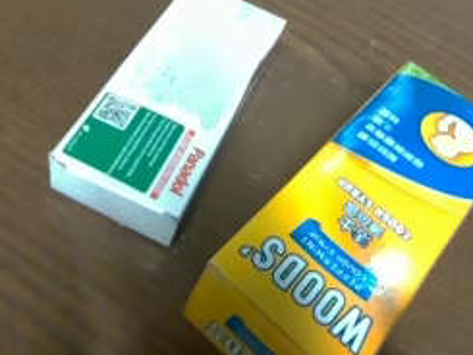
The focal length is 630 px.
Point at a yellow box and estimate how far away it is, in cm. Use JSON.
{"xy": [311, 282], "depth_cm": 19.8}
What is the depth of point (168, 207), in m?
0.221
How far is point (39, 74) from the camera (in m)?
0.273
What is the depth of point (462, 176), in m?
0.241
